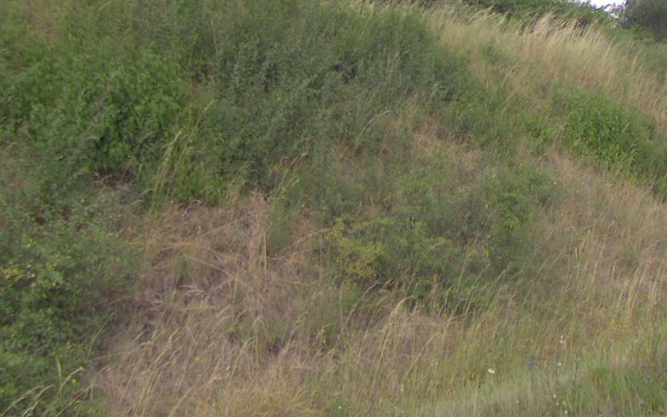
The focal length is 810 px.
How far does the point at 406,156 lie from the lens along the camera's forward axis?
10.1 meters

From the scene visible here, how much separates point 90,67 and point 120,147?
1118mm

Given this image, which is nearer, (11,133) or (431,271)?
(11,133)

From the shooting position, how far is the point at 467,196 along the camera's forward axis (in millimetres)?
9301

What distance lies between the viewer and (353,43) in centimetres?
1193

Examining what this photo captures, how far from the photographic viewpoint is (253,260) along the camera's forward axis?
735 cm

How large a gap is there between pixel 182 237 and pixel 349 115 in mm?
3426

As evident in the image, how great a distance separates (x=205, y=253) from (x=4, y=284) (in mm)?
1663

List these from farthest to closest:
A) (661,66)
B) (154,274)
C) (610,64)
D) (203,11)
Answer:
1. (661,66)
2. (610,64)
3. (203,11)
4. (154,274)

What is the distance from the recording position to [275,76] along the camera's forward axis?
33.7 ft

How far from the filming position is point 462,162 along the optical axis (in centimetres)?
942

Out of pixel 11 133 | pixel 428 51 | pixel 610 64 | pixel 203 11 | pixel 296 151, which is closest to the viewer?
pixel 11 133

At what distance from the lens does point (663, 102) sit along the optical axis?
18124 millimetres

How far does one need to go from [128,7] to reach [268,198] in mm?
3350

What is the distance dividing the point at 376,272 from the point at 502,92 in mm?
6323

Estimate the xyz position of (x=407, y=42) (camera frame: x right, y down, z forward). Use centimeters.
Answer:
(121, -262, 1312)

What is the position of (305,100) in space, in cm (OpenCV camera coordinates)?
(-32, -121, 943)

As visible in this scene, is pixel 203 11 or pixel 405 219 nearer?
pixel 405 219

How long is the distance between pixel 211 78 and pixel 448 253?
340 centimetres

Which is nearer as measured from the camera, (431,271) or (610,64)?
(431,271)

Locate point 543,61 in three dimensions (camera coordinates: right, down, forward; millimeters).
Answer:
(4368, -2952, 16562)

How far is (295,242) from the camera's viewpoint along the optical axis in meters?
7.91

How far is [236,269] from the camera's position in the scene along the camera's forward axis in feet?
23.5
